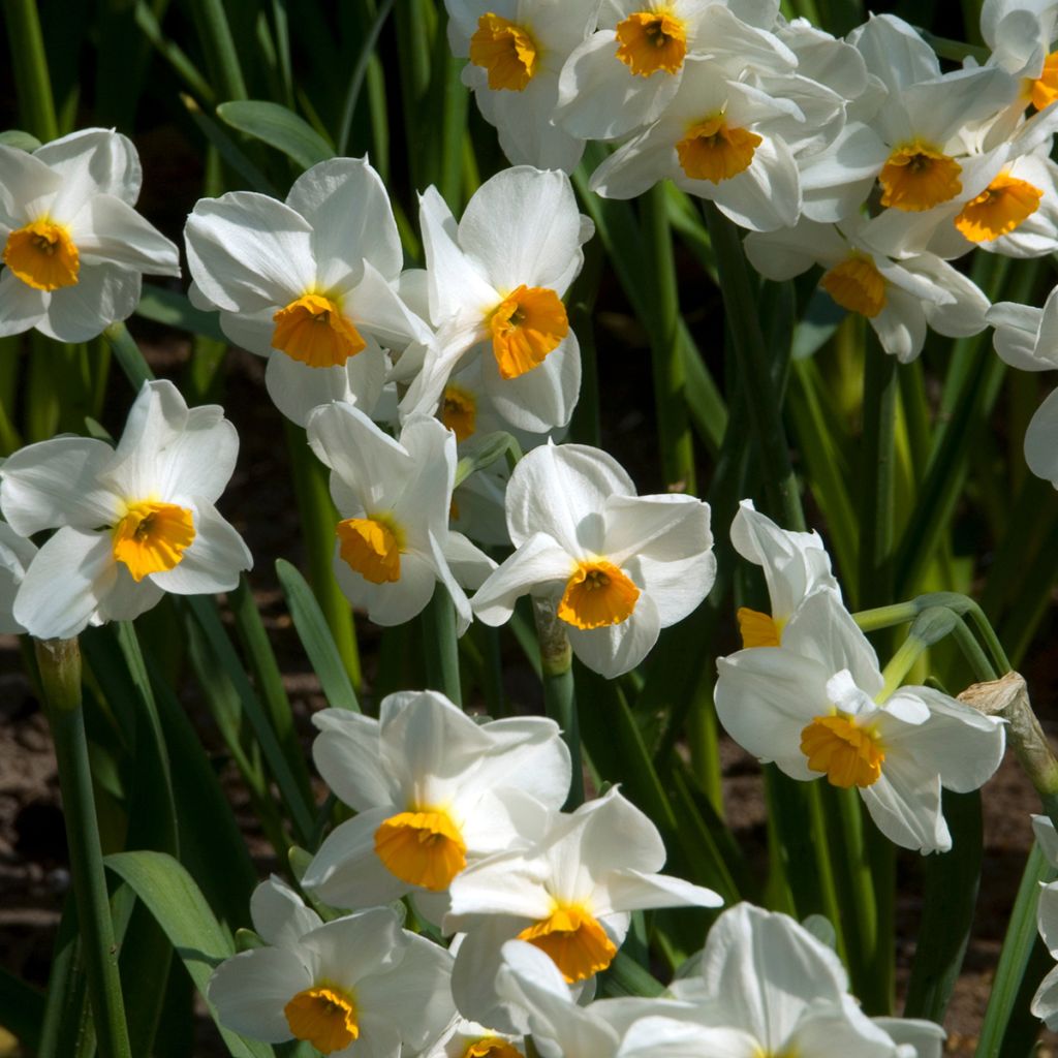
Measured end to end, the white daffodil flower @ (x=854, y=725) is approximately 1.7 inches.
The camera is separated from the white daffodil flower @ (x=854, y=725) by 13.6 inches.
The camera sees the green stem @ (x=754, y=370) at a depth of 15.9 inches.
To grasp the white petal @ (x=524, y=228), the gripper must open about 0.8 inches.
